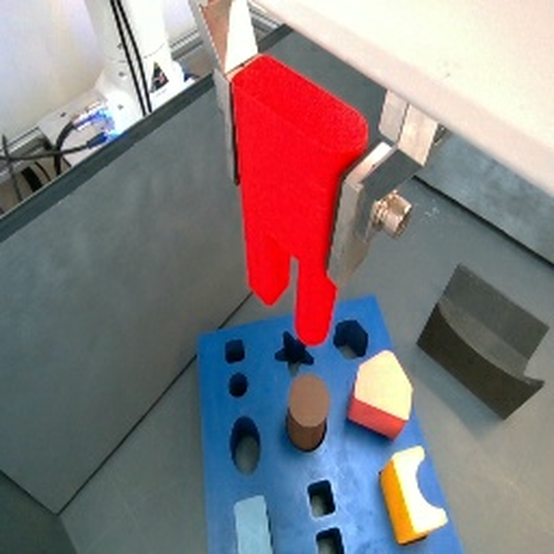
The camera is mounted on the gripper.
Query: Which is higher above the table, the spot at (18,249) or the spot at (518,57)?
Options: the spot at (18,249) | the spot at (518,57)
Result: the spot at (518,57)
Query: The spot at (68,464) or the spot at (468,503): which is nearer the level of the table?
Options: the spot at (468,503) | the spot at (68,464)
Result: the spot at (468,503)
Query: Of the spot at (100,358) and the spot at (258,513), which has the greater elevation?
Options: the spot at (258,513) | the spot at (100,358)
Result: the spot at (258,513)
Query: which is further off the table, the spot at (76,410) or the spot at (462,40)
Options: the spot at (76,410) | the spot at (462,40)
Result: the spot at (462,40)
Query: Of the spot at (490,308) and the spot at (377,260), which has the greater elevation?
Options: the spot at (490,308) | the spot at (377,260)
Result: the spot at (490,308)
